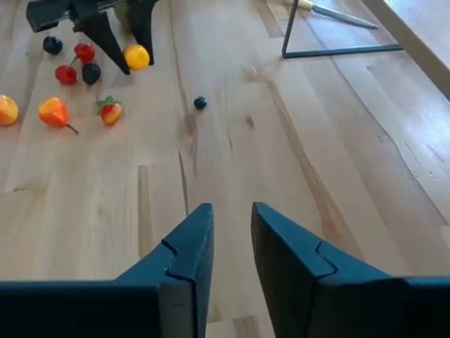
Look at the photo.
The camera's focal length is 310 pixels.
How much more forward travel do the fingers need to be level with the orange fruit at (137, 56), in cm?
29.5

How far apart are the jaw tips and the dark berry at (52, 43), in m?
0.424

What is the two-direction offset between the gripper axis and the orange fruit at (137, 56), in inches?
left: 3.8; up: 2.0

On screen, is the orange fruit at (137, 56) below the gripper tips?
no

